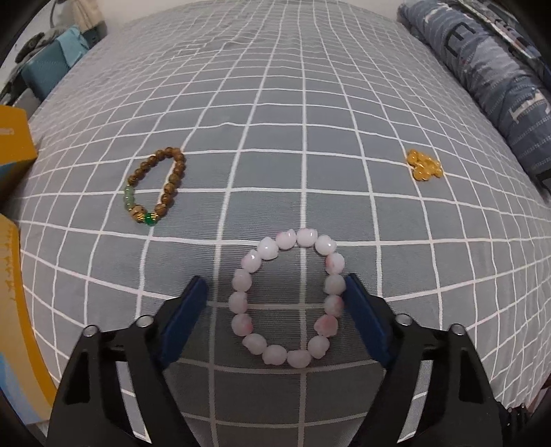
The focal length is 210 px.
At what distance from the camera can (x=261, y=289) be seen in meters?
0.111

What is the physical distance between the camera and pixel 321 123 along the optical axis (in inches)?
6.86

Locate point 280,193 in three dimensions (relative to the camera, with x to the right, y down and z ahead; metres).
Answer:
(0.004, -0.021, 0.137)

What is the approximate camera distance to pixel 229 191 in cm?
13.7

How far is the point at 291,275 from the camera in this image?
114mm

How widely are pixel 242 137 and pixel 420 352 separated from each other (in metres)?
0.179

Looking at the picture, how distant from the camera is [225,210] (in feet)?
0.428

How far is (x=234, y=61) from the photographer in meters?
0.249

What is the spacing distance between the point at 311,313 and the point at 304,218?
5.7 centimetres

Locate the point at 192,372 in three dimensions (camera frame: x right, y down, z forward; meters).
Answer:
(-0.045, 0.080, 0.089)

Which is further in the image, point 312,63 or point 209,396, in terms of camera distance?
point 312,63

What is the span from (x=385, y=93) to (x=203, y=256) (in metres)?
0.305

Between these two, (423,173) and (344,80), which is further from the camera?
(344,80)

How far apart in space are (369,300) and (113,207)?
0.181 meters

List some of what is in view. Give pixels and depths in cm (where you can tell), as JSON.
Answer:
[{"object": "yellow box", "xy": [14, 144]}, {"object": "brown wooden bracelet", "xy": [155, 187]}, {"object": "grey checked bedsheet", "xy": [276, 103], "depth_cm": 18.8}, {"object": "folded blue quilt", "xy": [482, 69]}, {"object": "pink bead bracelet", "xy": [288, 299]}]

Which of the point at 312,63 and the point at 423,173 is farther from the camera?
the point at 312,63

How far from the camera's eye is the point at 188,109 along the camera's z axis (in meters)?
0.185

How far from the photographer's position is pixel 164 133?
16.8 centimetres
